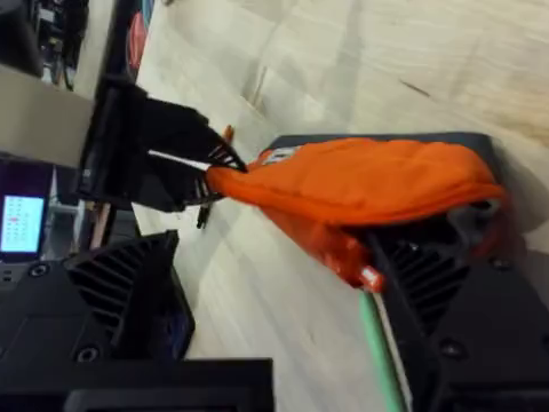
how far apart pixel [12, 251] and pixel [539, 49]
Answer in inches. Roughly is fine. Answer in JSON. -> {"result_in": 90}
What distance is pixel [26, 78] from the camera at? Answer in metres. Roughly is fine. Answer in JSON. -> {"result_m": 0.28}
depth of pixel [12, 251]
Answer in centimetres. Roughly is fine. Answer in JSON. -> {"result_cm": 200}
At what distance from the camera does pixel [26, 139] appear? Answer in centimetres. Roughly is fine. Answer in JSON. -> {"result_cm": 29}
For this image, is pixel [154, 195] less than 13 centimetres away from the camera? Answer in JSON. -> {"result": false}
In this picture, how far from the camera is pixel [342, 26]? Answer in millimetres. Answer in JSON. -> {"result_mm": 355}
